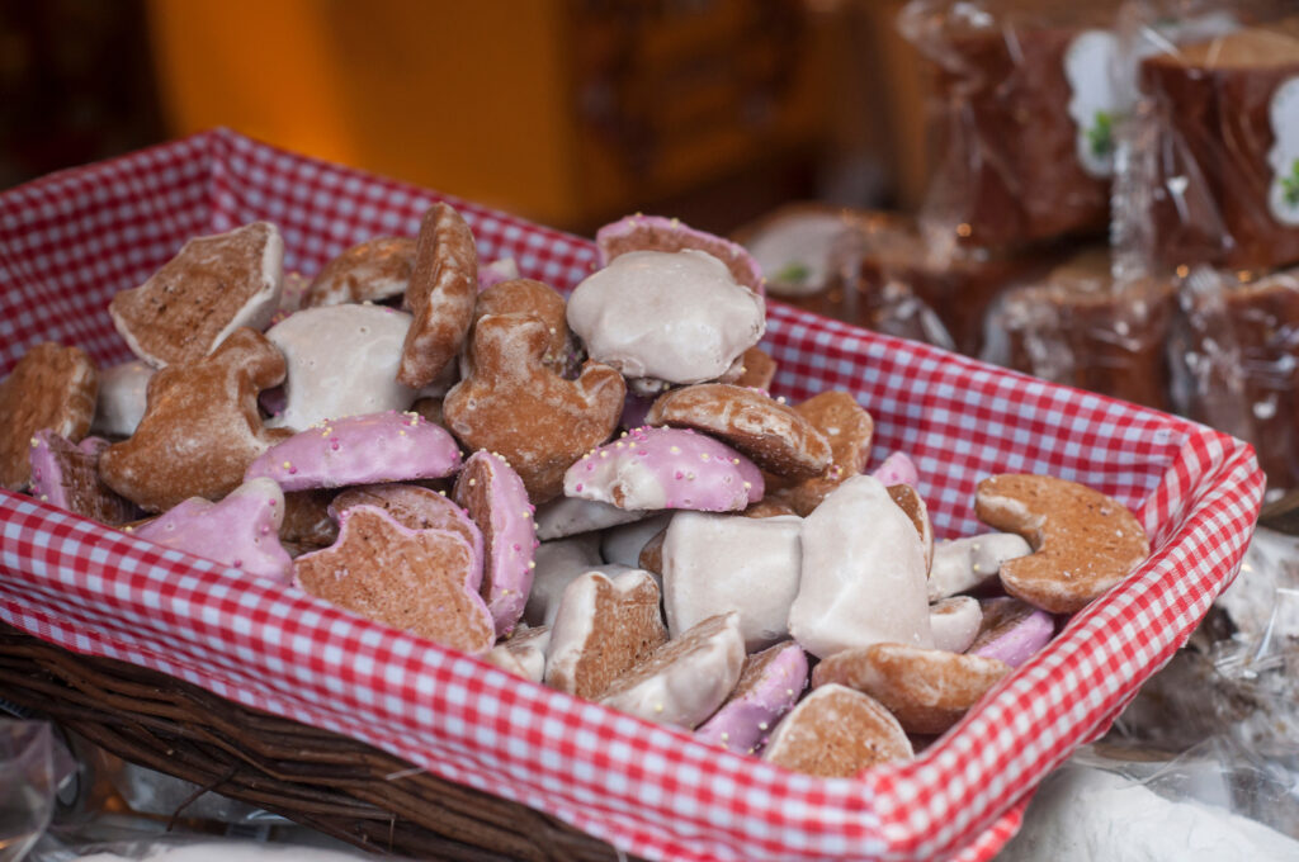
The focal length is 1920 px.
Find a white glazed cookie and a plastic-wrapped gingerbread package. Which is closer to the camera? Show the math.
White glazed cookie: at (860, 574), depth ~ 49.6 cm
Plastic-wrapped gingerbread package: at (1087, 330), depth ~ 72.7 cm
Compare the depths: 49.6 < 72.7
Closer: white glazed cookie
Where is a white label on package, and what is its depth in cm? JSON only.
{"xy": [1094, 99], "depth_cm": 73.7}
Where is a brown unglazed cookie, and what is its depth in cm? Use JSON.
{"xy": [913, 681], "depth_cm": 47.4}
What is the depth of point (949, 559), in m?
0.556
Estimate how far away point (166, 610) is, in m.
0.476
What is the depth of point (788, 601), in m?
0.514
